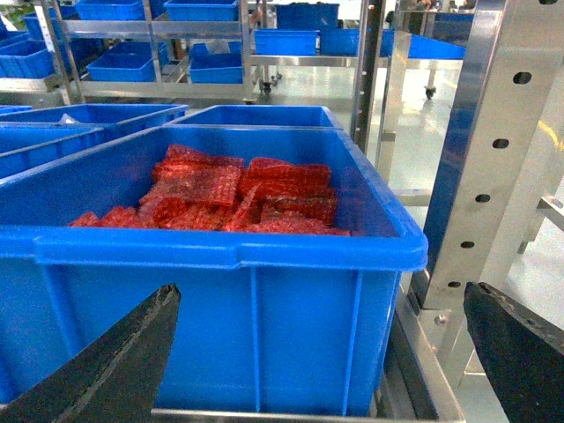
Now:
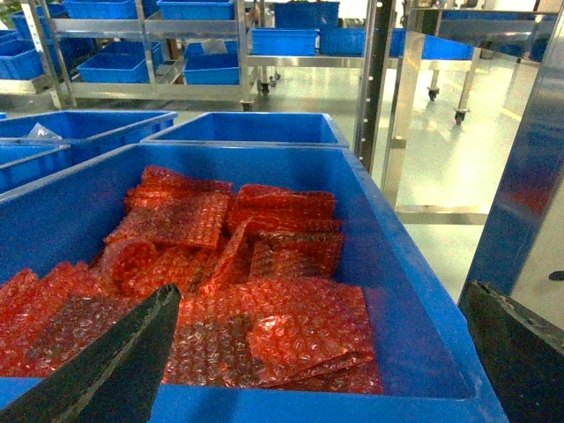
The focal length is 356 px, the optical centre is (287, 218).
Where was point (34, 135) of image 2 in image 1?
[63, 123]
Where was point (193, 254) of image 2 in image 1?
[213, 211]
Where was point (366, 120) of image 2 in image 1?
[360, 111]
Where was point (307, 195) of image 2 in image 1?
[307, 166]
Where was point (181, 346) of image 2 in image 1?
hidden
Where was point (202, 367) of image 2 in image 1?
hidden
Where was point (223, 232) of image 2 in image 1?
[237, 195]
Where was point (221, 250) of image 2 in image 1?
[236, 208]
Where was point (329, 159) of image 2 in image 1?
[325, 139]
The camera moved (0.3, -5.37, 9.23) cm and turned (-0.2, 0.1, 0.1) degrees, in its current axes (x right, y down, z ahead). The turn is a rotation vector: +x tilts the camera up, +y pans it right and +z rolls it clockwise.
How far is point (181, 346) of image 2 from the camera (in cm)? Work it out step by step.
Match in image 1: hidden, so can't triangulate
Depth by eye ≈ 25.2 cm
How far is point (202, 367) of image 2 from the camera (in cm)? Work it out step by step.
Match in image 1: hidden, so can't triangulate
Depth by eye ≈ 23.4 cm
